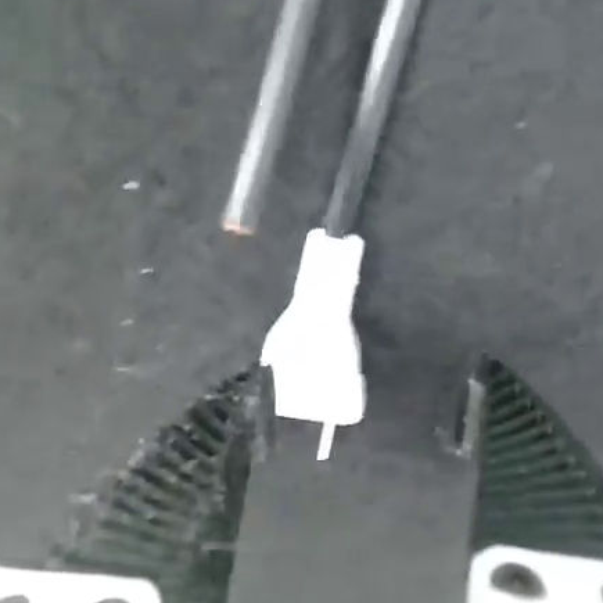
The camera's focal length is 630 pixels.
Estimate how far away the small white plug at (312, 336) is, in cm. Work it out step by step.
Real size ≈ 3.8 cm
Endpoints: (311, 230), (313, 420)
Size in pixels = √((313 - 311)² + (420 - 230)²) = 190 px
Depth = focal length × real size / size in pixels = 630 × 3.8 / 190 = 12.6 cm
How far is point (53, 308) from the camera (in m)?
0.136
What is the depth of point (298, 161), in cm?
11.5
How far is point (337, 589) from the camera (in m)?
0.178
